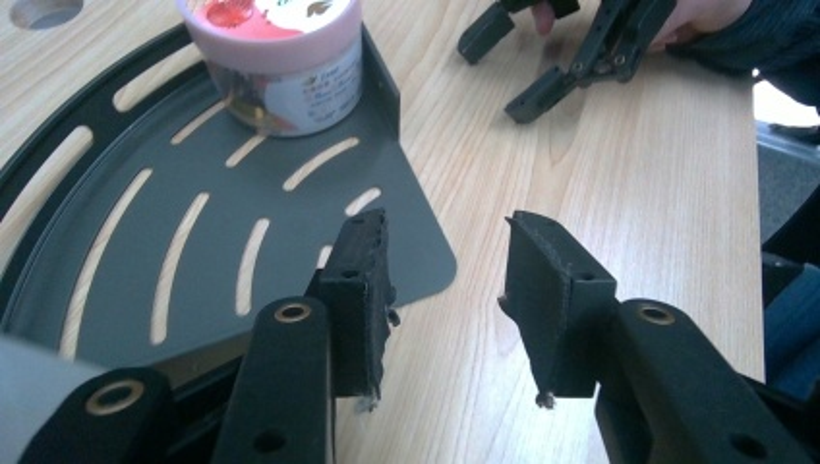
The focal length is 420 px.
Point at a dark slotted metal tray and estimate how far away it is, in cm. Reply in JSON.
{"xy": [163, 213], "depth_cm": 23.4}
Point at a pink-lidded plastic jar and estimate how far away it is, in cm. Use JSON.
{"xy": [281, 45], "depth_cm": 20.5}
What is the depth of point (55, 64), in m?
0.286
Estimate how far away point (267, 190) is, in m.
0.245
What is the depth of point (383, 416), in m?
0.190
